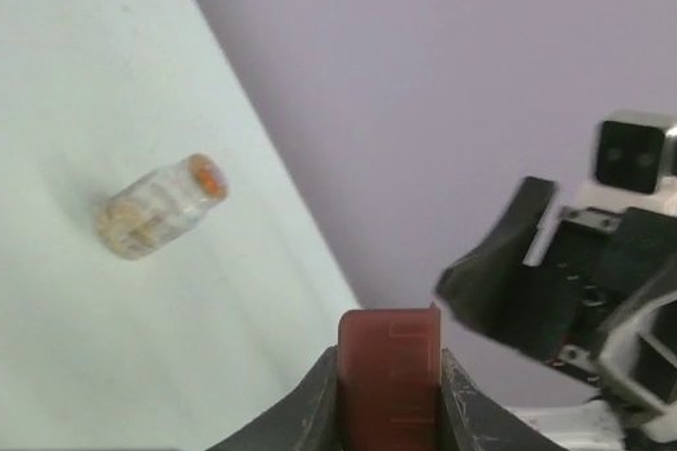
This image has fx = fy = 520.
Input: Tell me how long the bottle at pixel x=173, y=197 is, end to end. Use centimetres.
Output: Best guess, 10.2 centimetres.
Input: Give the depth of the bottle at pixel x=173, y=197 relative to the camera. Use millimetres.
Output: It's about 374 millimetres away.
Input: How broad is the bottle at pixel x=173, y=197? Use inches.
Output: It's about 1.9 inches across.
